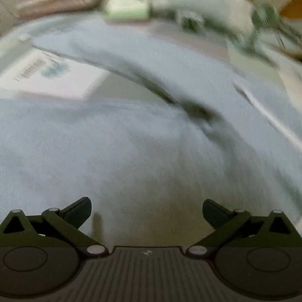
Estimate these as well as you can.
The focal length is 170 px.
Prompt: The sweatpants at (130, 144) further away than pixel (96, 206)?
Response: Yes

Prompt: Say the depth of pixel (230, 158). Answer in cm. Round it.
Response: Roughly 19 centimeters

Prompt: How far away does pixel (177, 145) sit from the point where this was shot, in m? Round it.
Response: Roughly 0.20 meters

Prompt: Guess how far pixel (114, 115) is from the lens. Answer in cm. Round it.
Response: Roughly 22 centimeters

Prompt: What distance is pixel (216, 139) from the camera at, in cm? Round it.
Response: Roughly 21 centimeters

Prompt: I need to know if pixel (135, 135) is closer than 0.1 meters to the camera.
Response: No

